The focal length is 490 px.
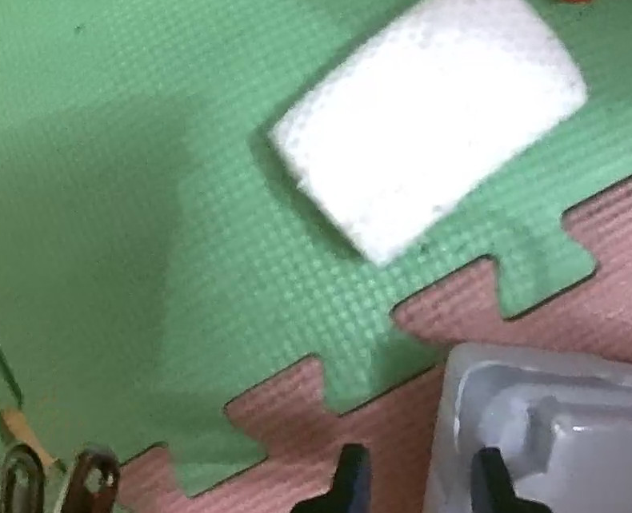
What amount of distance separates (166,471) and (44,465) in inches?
2.17

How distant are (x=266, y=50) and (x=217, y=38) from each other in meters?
0.017

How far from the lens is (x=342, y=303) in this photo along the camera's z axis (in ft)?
0.462

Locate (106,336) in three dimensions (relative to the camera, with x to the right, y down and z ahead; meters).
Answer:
(-0.069, 0.023, 0.149)

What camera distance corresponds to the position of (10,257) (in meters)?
0.151

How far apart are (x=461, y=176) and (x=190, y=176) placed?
7.8 centimetres

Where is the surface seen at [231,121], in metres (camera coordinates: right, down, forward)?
(-0.026, -0.040, 0.141)

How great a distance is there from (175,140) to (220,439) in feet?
0.305

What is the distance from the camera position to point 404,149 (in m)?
0.121

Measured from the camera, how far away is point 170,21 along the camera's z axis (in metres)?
0.141

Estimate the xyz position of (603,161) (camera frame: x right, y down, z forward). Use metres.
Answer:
(0.086, -0.032, 0.130)

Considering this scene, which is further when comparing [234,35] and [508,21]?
[234,35]

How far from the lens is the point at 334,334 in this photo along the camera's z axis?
0.464ft

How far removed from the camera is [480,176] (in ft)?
0.397

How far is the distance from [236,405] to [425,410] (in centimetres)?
5.8

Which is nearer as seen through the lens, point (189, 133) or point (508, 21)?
point (508, 21)

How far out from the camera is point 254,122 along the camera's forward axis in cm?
14.0

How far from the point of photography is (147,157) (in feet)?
0.472

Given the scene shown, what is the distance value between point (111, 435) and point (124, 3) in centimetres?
14.4

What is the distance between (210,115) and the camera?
0.141 m
